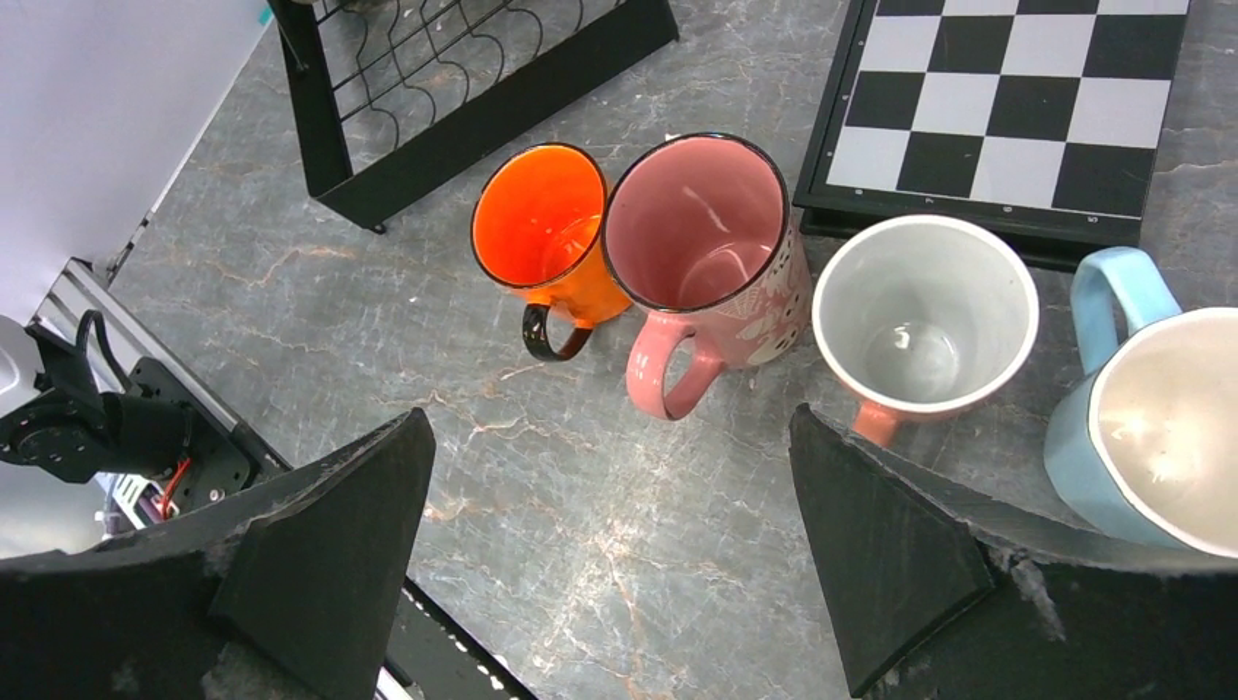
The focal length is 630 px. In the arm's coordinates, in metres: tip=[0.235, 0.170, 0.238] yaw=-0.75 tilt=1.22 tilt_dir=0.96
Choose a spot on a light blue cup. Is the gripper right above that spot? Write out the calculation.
Light blue cup: pixel (1140, 444)
Where the gripper would land: (764, 496)
Gap right in the picture ≈ 0.175 m
Gap up in the picture ≈ 0.017 m
Picture right, in the arm's axes = (cos(yaw), sin(yaw)) = (cos(-0.75), sin(-0.75)) = (0.732, -0.682)
Picture up, in the arm's axes = (-sin(yaw), cos(yaw)) = (0.682, 0.732)
Move = gap right × picture right + gap up × picture up = 0.175 × (0.732, -0.682) + 0.017 × (0.682, 0.732) = (0.140, -0.107) m
Target = tip + move = (0.235, 0.170) + (0.140, -0.107) = (0.375, 0.063) m
Length of the move = √(0.140² + (-0.107)²) = 0.176 m
Lined up (within 0.02 m)? 0.176 ≥ 0.02, so no
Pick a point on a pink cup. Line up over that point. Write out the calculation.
Pink cup: pixel (702, 248)
Where the gripper would land: (764, 496)
Gap right in the picture ≈ -0.020 m
Gap up in the picture ≈ 0.142 m
Picture right, in the arm's axes = (cos(yaw), sin(yaw)) = (cos(-0.75), sin(-0.75)) = (0.732, -0.682)
Picture up, in the arm's axes = (-sin(yaw), cos(yaw)) = (0.682, 0.732)
Move = gap right × picture right + gap up × picture up = -0.020 × (0.732, -0.682) + 0.142 × (0.682, 0.732) = (0.082, 0.118) m
Target = tip + move = (0.235, 0.170) + (0.082, 0.118) = (0.317, 0.288) m
Length of the move = √(0.082² + 0.118²) = 0.144 m
Lined up already (within 0.02 m)? 0.144 ≥ 0.02, so no
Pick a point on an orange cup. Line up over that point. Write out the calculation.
Orange cup: pixel (539, 210)
Where the gripper would land: (764, 496)
Gap right in the picture ≈ -0.121 m
Gap up in the picture ≈ 0.180 m
Picture right, in the arm's axes = (cos(yaw), sin(yaw)) = (cos(-0.75), sin(-0.75)) = (0.732, -0.682)
Picture up, in the arm's axes = (-sin(yaw), cos(yaw)) = (0.682, 0.732)
Move = gap right × picture right + gap up × picture up = -0.121 × (0.732, -0.682) + 0.180 × (0.682, 0.732) = (0.034, 0.214) m
Target = tip + move = (0.235, 0.170) + (0.034, 0.214) = (0.269, 0.384) m
Length of the move = √(0.034² + 0.214²) = 0.217 m
Lined up already (within 0.02 m)? 0.217 ≥ 0.02, so no
